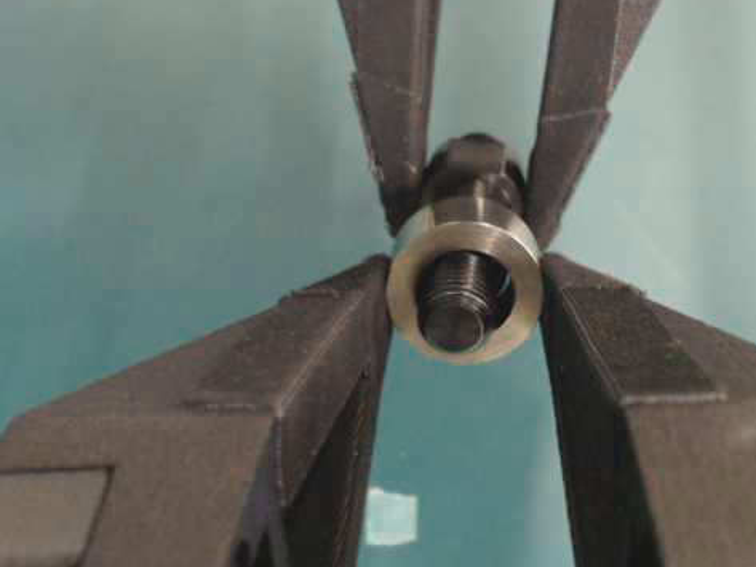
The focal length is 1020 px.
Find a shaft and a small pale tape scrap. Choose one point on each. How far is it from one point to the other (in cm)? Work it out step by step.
Shaft: pixel (457, 302), depth ≈ 15.6 cm
Small pale tape scrap: pixel (387, 516), depth ≈ 24.5 cm
Gap in the image plane ≈ 6.1 cm
Depth gap = 24.5 - 15.6 = 8.9 cm
Total distance = √(gap in the image plane² + depth gap²) = √(6.1² + 8.9²) = 10.8 cm
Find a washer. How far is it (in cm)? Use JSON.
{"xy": [528, 288], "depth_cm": 16.1}
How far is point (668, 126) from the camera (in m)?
0.321
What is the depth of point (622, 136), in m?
0.316
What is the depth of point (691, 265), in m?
0.294
